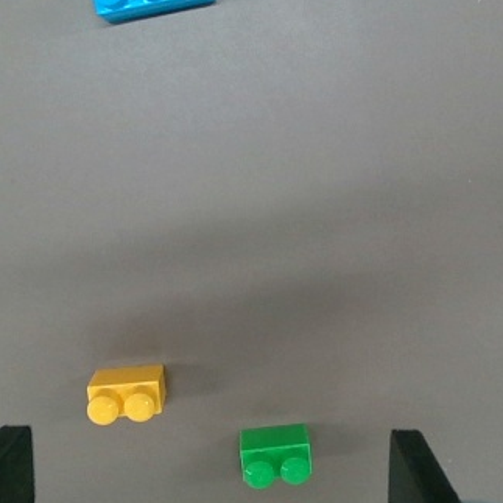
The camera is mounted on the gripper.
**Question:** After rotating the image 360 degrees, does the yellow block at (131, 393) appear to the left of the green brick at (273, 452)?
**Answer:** yes

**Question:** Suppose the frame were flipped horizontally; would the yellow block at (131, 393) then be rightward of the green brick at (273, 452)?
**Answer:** yes

